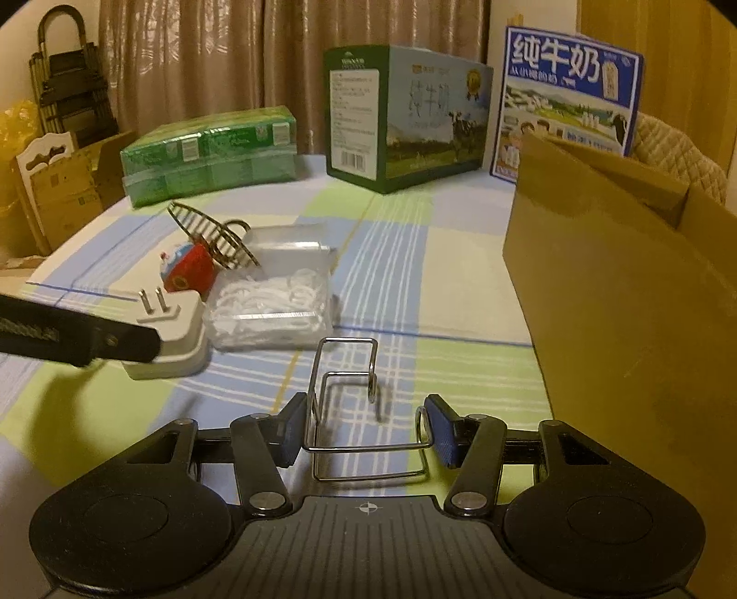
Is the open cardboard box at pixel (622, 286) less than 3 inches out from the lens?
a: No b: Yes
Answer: a
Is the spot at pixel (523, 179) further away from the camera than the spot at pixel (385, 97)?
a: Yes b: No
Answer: b
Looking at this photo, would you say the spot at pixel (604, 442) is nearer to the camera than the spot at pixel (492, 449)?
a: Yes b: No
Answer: b
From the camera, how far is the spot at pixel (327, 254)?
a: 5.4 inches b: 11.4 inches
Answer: b
